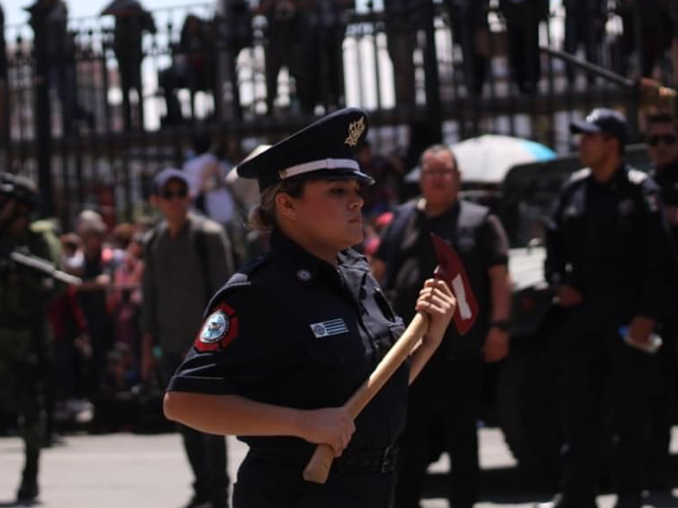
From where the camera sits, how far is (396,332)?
478 centimetres

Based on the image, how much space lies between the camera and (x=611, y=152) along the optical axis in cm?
942

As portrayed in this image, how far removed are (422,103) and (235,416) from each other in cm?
1338

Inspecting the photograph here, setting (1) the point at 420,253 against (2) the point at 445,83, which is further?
(2) the point at 445,83

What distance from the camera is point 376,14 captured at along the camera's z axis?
16849 millimetres

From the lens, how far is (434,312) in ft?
14.9

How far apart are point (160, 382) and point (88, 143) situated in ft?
27.3

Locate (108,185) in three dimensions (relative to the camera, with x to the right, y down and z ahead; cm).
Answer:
(-225, -67, 1952)

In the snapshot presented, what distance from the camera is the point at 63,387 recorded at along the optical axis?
1662 centimetres

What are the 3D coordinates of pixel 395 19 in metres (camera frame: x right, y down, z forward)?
(0.48, -1.97, 16.76)

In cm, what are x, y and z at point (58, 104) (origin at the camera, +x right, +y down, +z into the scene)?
(-271, -145, 1925)

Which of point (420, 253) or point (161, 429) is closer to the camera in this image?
point (420, 253)

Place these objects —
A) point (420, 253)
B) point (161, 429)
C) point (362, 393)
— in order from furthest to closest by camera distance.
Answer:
point (161, 429) → point (420, 253) → point (362, 393)

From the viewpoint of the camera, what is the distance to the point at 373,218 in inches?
623

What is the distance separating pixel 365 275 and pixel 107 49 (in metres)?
13.3

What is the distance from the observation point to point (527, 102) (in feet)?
56.1

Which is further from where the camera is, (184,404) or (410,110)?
(410,110)

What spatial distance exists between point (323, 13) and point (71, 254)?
10.3 ft

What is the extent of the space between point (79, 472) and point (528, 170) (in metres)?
3.46

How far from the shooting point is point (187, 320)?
10.1 meters

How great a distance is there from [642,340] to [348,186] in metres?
4.78

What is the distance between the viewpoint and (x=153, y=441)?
48.8ft

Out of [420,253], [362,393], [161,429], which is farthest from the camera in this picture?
[161,429]
